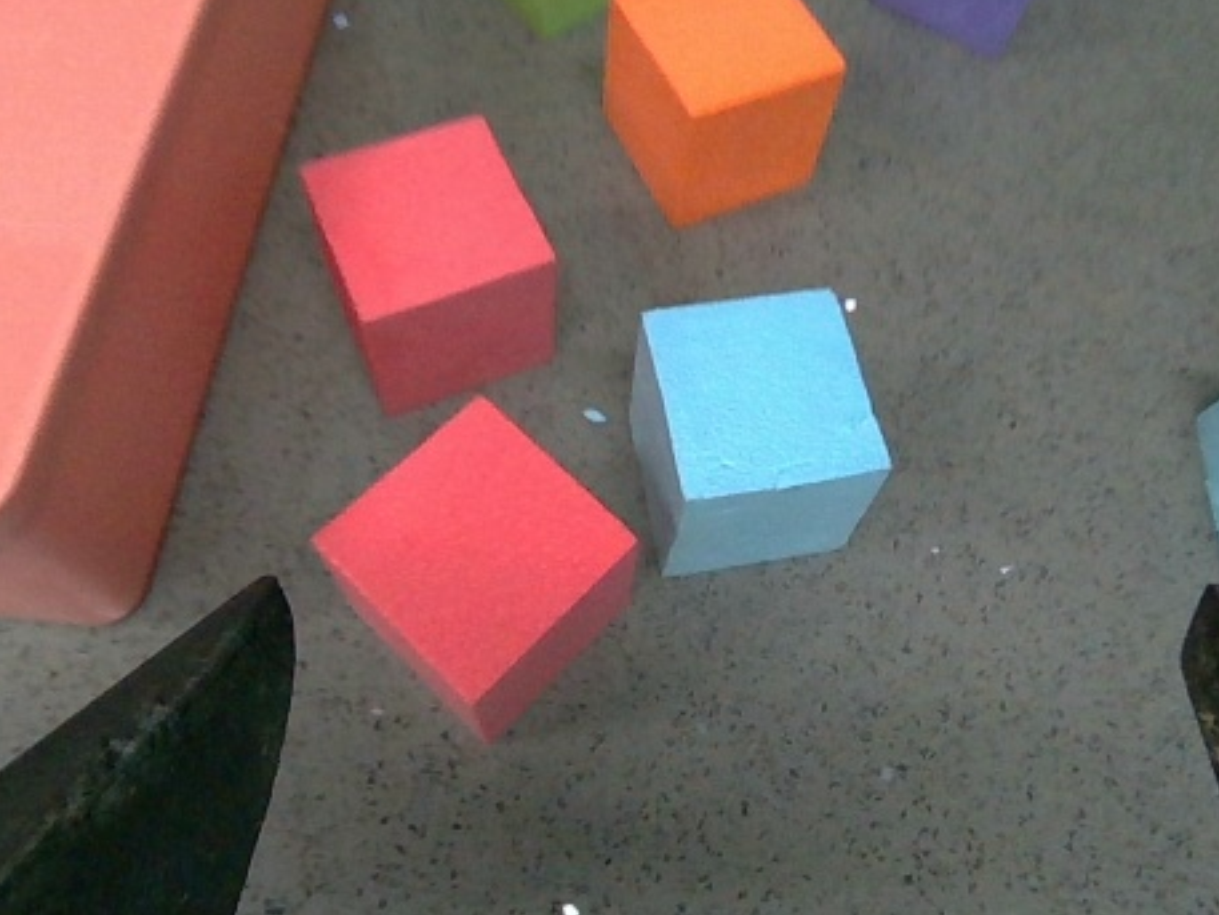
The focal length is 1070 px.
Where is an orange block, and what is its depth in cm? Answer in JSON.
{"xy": [724, 78], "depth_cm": 34.8}
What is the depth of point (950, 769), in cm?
31.1
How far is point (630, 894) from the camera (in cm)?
28.8
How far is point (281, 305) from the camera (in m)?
0.365
